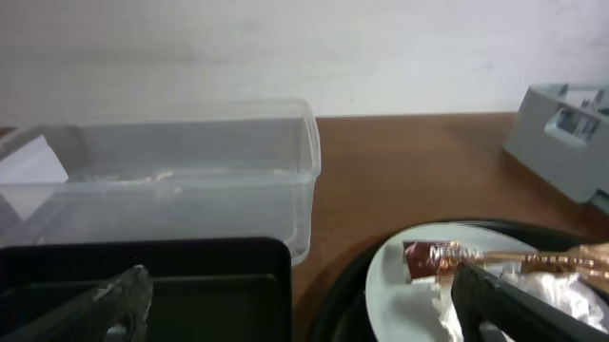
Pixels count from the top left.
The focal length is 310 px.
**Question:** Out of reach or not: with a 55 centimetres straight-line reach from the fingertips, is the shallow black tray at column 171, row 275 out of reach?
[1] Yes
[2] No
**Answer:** 2

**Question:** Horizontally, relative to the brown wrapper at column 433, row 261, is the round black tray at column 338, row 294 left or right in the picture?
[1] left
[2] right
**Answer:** 1

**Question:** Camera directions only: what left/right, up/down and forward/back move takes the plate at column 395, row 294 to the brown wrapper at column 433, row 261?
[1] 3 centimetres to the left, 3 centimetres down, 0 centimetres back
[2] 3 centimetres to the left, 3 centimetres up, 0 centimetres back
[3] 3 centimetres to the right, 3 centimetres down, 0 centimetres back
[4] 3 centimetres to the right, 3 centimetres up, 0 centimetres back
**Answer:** 4

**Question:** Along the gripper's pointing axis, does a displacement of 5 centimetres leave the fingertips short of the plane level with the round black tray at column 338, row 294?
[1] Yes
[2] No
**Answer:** 1

